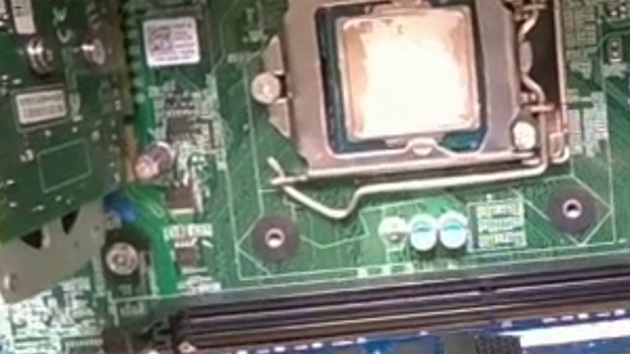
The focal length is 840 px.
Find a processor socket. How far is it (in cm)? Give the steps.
Pixel: (418, 72)
Opposite edges: (268, 111), (562, 69)
Apparent span = sqrt((562 - 268)**2 + (111 - 69)**2) = 297 px
True span ~ 7.3 cm
Depth = focal length * true span / apparent span = 840 * 7.3 / 297 = 20.6 cm
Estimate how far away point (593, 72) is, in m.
0.21
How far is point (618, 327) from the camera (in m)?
0.19
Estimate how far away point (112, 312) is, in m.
0.21
